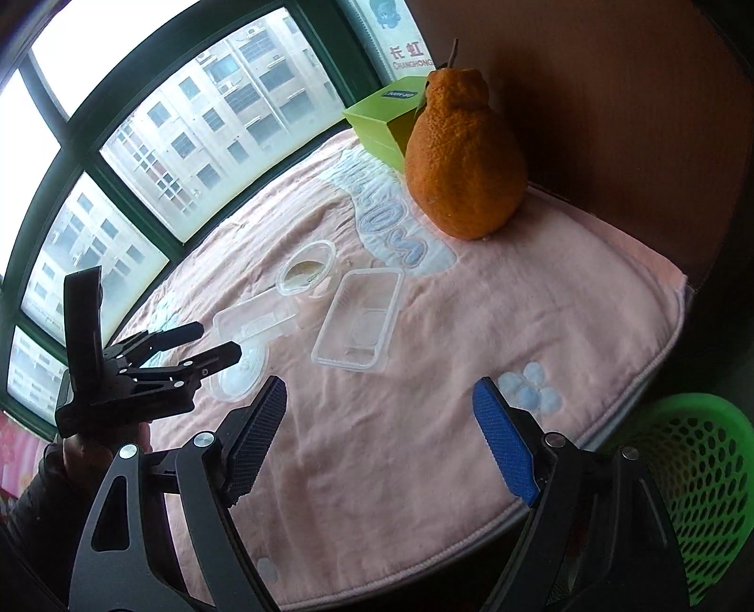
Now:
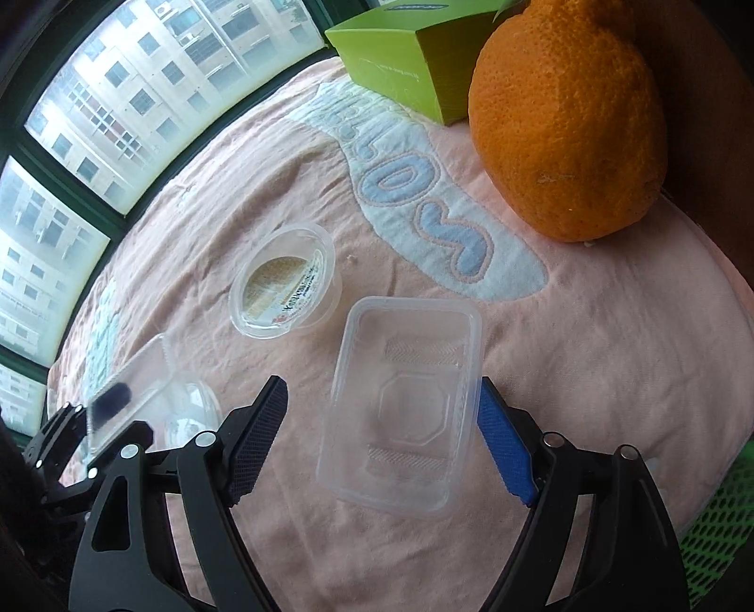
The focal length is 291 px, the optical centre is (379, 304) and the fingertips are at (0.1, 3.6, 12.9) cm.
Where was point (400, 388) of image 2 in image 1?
[365, 321]
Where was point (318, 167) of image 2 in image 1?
[337, 212]
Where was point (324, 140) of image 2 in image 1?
[342, 194]
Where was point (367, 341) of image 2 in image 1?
[351, 300]
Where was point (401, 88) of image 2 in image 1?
[389, 157]
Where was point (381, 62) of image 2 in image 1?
[375, 139]
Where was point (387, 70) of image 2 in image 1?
[380, 145]
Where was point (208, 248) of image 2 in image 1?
[261, 262]
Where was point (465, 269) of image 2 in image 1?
[409, 261]
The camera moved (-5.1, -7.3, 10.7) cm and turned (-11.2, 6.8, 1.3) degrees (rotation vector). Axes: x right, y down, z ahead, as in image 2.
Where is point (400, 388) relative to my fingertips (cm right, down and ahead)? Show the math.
Match in image 1: (365, 321)
Lens distortion: small
With the camera's turn undone = (365, 321) rotated by (11.2, -6.8, -1.3) degrees = (329, 264)
Parallax in y = 264 - 388 = -124 px
Pixels from centre = 264 - 304 = -40 px
Depth = (focal length * move down - pixels from centre * move ahead) / parallax = (291 * (-7.3) - (-40) * 10.7) / (-124) = (-2124.3 - (-428)) / (-124) = -1696.3 / (-124) = 13.7 cm
Right of the camera: about 1.0 cm
Down from the camera: about 4.1 cm
Offset = (right, down, depth) - fingertips = (1.0, 4.1, 13.7) - (0.1, 3.6, 12.9) = (0.9, 0.5, 0.8) cm
Between the fingers? maybe
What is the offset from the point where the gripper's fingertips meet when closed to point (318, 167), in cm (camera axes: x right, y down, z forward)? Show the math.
Match in image 1: (337, 212)
Lens distortion: too large to triangulate
Depth: about 23.1 cm
Right of the camera: about -5.3 cm
Down from the camera: about -12.0 cm
Offset = (right, down, depth) - fingertips = (-5.3, -12.0, 23.1) - (0.1, 3.6, 12.9) = (-5.4, -15.6, 10.2) cm
Between the fingers? no
